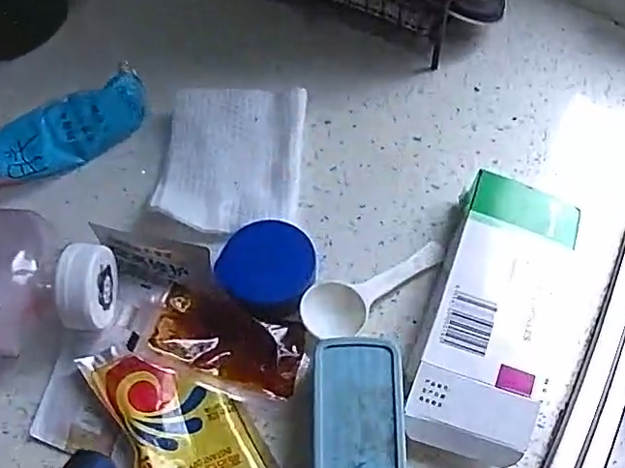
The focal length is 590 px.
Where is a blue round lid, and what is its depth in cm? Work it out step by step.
Position in the image: (264, 266)
Edge pixels: (244, 307), (295, 226)
Size in the image = √((295 − 244)² + (307 − 226)²) = 96 px
True size ≈ 4.5 cm
Depth = focal length × true size / size in the image = 590 × 4.5 / 96 = 27.7 cm
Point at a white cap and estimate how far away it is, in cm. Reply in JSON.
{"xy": [86, 286], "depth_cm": 22.6}
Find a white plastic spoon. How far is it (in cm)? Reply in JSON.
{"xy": [346, 300], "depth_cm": 27.0}
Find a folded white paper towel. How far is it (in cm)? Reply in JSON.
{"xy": [230, 160], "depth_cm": 30.2}
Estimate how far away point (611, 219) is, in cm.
31.4
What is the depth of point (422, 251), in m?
0.289
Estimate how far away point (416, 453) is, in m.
0.248
